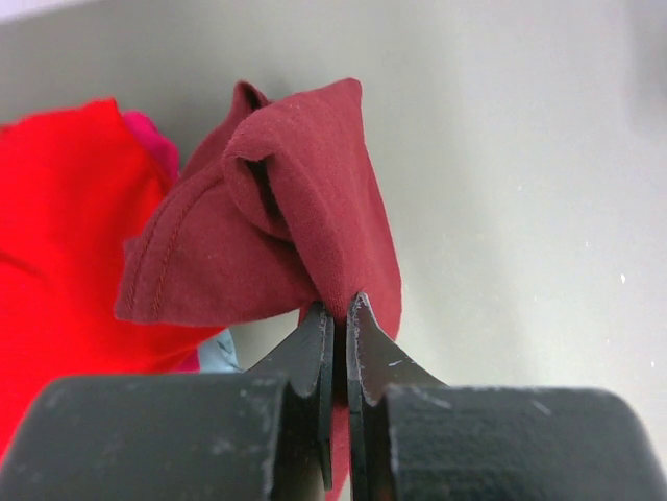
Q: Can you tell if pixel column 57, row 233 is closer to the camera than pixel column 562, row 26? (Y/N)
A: Y.
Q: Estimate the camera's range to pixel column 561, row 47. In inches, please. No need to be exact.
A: Around 16 inches.
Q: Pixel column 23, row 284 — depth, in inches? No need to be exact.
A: Around 9 inches.
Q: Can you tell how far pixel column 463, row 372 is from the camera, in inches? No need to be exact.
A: Around 16 inches.
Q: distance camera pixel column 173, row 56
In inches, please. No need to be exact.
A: Around 13 inches.
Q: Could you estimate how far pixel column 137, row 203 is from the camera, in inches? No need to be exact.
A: Around 11 inches.
